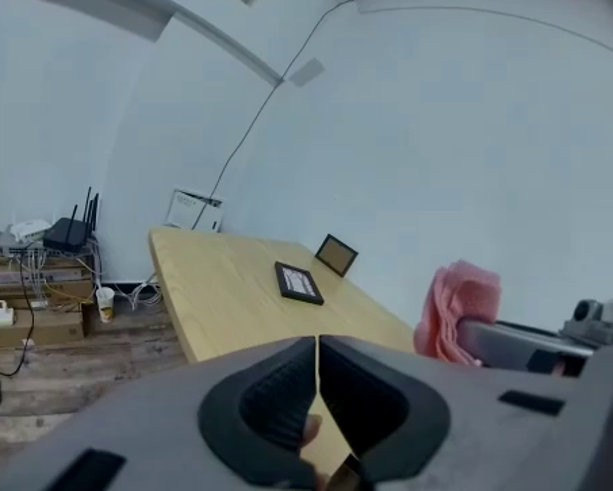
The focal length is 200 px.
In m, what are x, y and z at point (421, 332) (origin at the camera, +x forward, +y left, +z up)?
(0.144, -0.091, -0.070)

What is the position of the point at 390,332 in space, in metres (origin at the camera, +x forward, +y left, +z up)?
(0.530, -0.234, -0.246)

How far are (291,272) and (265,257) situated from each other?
0.10 meters

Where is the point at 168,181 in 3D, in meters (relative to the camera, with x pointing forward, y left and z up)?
(0.922, 0.721, 0.323)

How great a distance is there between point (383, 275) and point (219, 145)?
3.400 feet

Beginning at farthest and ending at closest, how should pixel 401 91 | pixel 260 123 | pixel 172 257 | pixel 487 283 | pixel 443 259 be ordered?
pixel 260 123 → pixel 401 91 → pixel 443 259 → pixel 172 257 → pixel 487 283

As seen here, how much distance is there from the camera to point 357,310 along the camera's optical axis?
0.57 meters

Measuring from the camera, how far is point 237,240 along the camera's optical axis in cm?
63.3

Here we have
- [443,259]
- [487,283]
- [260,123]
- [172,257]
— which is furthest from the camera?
[260,123]

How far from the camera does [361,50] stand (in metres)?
0.78

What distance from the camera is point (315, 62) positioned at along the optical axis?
0.88 m

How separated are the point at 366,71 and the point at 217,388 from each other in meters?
1.18

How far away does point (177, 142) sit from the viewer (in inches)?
33.47

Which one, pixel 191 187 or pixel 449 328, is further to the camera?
pixel 191 187

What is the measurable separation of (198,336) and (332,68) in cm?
130.9

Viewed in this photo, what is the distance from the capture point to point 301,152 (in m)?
0.97

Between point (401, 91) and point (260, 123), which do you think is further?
point (260, 123)

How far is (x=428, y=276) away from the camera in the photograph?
23.40 inches

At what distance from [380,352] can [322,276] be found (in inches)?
23.93

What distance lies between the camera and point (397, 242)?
66.6 centimetres

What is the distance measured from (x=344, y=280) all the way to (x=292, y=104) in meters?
1.03

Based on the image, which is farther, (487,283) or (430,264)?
(430,264)

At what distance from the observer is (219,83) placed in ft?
2.65
